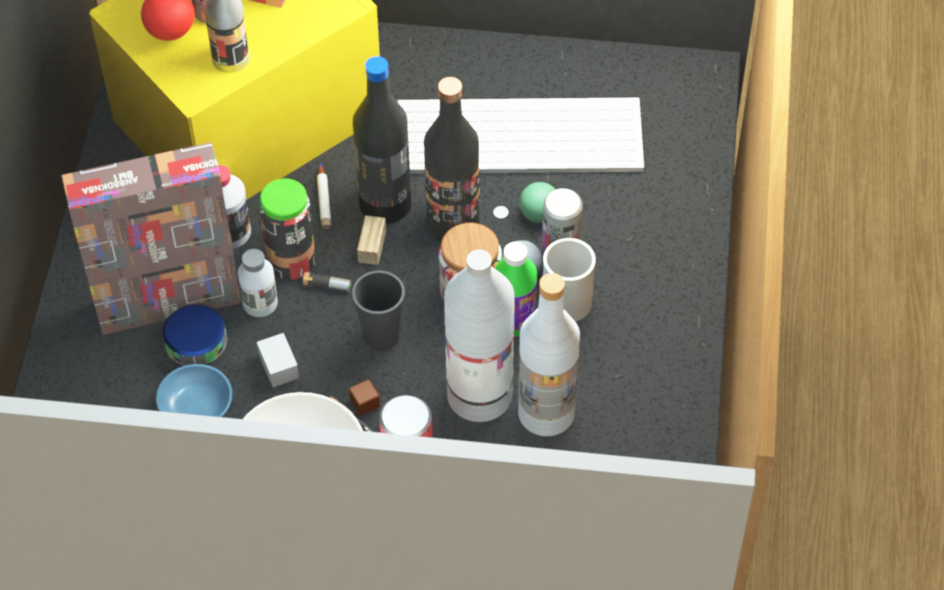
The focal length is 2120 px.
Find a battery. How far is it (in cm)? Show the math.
Location: (327, 282)
Edges: (303, 278), (350, 286)
Apparent span = sqrt((350 - 303)^2 + (286 - 278)^2) = 48 px
True span ≈ 6.7 cm
Distance from the camera = focal length * true span / apparent span = 2120 * 6.7 / 48 = 295.9 cm
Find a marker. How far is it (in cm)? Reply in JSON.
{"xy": [324, 199], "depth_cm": 304.4}
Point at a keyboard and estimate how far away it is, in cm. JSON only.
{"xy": [541, 134], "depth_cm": 310.6}
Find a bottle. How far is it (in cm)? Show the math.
Location: (381, 148)
Edges: (354, 142), (408, 138)
Apparent span = sqrt((408 - 354)^2 + (142 - 138)^2) = 54 px
True span ≈ 7.4 cm
Distance from the camera = focal length * true span / apparent span = 2120 * 7.4 / 54 = 290.5 cm
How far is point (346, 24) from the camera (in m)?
2.939
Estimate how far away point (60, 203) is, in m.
3.213
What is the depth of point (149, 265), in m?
2.833
